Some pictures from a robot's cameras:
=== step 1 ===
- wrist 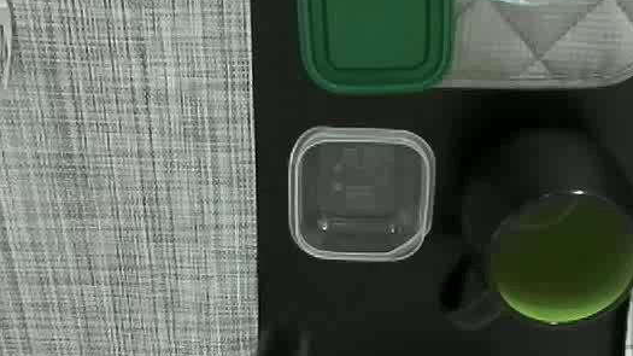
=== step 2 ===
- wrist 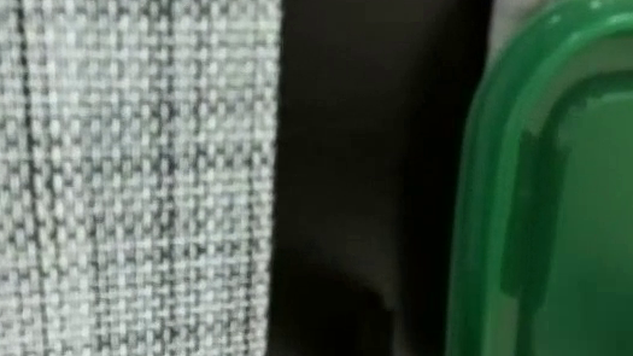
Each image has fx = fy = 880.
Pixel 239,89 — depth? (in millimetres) 136 mm.
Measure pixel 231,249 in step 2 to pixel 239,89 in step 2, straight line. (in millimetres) 26 mm.
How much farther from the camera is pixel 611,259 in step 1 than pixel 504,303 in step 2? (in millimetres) 342 mm.
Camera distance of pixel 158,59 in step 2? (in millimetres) 131 mm.
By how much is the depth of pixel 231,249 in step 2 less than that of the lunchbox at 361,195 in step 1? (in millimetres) 429 mm.
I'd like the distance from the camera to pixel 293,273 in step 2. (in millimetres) 150 mm.
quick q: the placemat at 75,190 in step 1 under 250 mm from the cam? No.
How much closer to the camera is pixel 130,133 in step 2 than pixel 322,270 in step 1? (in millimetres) 477 mm.
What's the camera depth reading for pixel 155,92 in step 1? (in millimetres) 564 mm.
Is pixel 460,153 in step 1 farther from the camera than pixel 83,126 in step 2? Yes.
